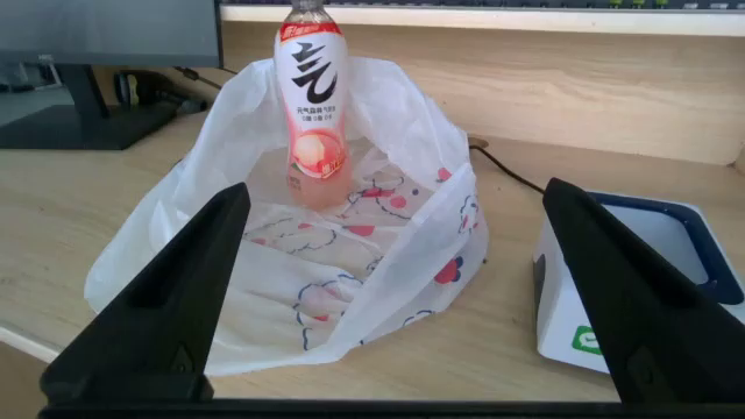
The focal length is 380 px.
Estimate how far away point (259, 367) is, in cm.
21.7
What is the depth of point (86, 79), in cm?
58.9
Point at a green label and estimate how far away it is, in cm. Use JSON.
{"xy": [586, 343], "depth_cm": 22.7}
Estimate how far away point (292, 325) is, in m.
0.26
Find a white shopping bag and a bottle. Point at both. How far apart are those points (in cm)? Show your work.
White shopping bag: at (347, 271), depth ≈ 31.4 cm
Bottle: at (311, 58), depth ≈ 32.1 cm
Difference across the image ≈ 18.2 cm
Depth difference = 32.1 − 31.4 = 0.7 cm
Total distance = √(difference across the image² + depth difference²) = √(18.2² + 0.7²) = 18.2 cm
